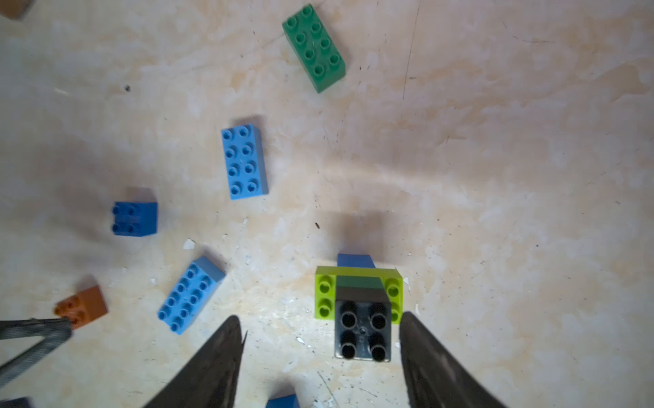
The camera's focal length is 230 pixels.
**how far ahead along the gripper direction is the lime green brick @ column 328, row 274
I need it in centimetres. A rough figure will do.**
7 cm

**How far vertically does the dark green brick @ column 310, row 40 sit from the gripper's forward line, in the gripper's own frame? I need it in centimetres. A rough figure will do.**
up 11 cm

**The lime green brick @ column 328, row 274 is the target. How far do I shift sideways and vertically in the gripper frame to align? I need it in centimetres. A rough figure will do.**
right 1 cm; down 4 cm

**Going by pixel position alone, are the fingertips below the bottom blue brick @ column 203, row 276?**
yes

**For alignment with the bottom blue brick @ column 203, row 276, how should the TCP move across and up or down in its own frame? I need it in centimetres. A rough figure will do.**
left 11 cm; down 7 cm

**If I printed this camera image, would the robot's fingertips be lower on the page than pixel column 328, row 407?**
no

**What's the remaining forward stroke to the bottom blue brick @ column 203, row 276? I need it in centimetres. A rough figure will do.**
10 cm

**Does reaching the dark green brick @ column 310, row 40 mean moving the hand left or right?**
left

